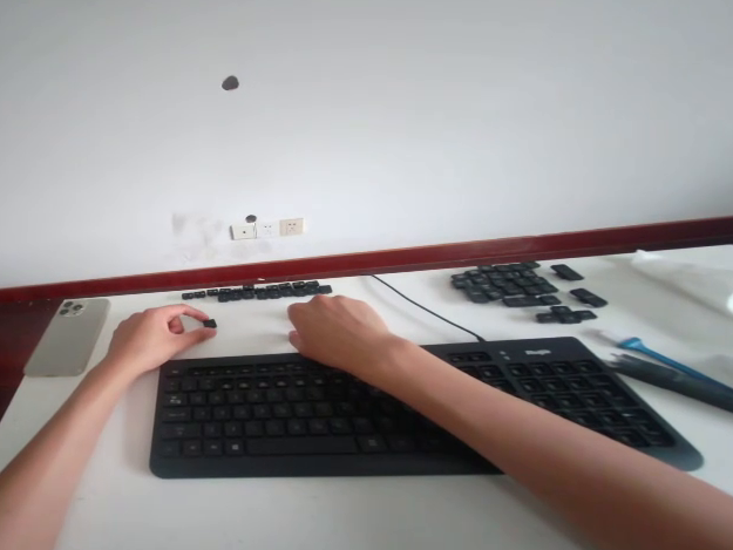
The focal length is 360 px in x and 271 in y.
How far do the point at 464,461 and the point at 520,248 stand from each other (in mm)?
1530

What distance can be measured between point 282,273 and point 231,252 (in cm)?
26.2

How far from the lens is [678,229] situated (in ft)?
7.541

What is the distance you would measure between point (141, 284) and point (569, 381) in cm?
153.3

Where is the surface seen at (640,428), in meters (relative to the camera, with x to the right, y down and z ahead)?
(0.200, 0.164, 0.414)

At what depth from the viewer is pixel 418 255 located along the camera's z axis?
60.85 inches

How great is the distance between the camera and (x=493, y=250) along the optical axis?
1610 millimetres

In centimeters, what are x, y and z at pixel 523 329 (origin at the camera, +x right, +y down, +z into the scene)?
(15.4, 7.8, 50.6)

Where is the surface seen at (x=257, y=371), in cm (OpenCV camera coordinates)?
(-10.8, 13.8, 38.0)

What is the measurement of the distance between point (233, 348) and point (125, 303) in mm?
210

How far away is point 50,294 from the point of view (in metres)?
1.381

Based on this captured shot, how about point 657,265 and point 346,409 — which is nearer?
point 346,409

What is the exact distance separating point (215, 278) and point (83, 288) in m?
0.715

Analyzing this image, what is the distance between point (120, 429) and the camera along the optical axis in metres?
0.297

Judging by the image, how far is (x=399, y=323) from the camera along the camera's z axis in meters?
0.479

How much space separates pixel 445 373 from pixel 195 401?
8.83 inches

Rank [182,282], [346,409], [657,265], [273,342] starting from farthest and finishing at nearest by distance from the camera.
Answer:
[182,282]
[657,265]
[273,342]
[346,409]

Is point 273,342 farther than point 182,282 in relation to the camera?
No

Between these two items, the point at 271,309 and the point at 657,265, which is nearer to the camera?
the point at 271,309

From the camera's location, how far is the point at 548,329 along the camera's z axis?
20.21 inches

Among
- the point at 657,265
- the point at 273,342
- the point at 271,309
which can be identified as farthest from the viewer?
the point at 657,265

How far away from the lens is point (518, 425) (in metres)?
0.306

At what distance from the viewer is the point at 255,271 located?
149.5 centimetres
